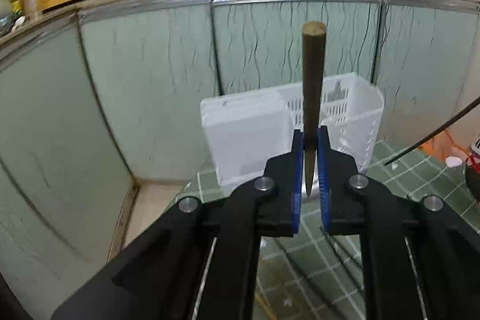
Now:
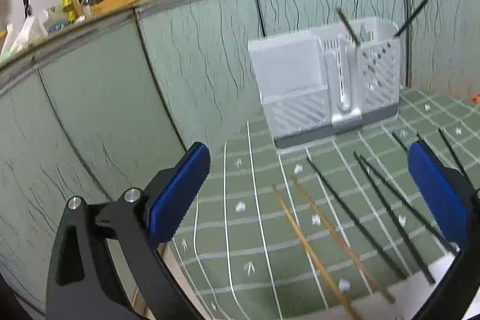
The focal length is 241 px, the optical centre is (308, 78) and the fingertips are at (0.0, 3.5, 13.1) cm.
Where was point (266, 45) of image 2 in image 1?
[224, 117]
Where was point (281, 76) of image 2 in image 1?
[240, 152]
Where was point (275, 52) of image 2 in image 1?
[234, 126]
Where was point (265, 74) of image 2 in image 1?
[222, 149]
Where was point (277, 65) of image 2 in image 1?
[237, 140]
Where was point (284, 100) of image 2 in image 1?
[245, 180]
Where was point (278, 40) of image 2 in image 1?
[238, 107]
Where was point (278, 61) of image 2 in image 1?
[238, 136]
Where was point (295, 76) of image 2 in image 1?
[257, 152]
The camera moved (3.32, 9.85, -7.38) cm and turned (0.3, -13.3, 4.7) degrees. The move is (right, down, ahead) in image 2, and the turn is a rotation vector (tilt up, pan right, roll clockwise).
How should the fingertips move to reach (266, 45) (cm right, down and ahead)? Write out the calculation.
In image 1: (224, 117)
Lens distortion: small
With the camera's turn undone = (224, 117) rotated by (-0.3, 13.3, -4.7) degrees = (286, 121)
Parallax in y = 121 − 45 = 76 px
Pixels from centre = 121 − 78 = 43 px
Depth = (focal length × move down − pixels from centre × move ahead) / parallax = (241 × 9.85 − 43 × (-7.38)) / 76 = (2373.85 − (-317.34)) / 76 = 2691.19 / 76 = 35.4 cm
Right of the camera = (x − centre x) × depth / focal length = (266 − 308) × 35.4 / 241 = -6.2 cm
Down from the camera = (y − centre y) × depth / focal length = (45 − 78) × 35.4 / 241 = -4.8 cm
Offset = (right, down, depth) − fingertips = (-6.2, -4.8, 35.4) − (0.0, 3.5, 13.1) = (-6.2, -8.3, 22.3) cm
Between the fingers? no
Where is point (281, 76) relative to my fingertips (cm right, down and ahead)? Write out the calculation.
In image 1: (240, 152)
Lens distortion: small
With the camera's turn undone = (240, 152) rotated by (-0.3, 13.3, -4.7) degrees = (304, 154)
Parallax in y = 154 − 76 = 78 px
Pixels from centre = 154 − 78 = 76 px
Depth = (focal length × move down − pixels from centre × move ahead) / parallax = (241 × 9.85 − 76 × (-7.38)) / 78 = (2373.85 − (-560.88)) / 78 = 2934.73 / 78 = 37.6 cm
Right of the camera = (x − centre x) × depth / focal length = (281 − 308) × 37.6 / 241 = -4.2 cm
Down from the camera = (y − centre y) × depth / focal length = (76 − 78) × 37.6 / 241 = -0.3 cm
Offset = (right, down, depth) − fingertips = (-4.2, -0.3, 37.6) − (0.0, 3.5, 13.1) = (-4.2, -3.8, 24.5) cm
Between the fingers? no
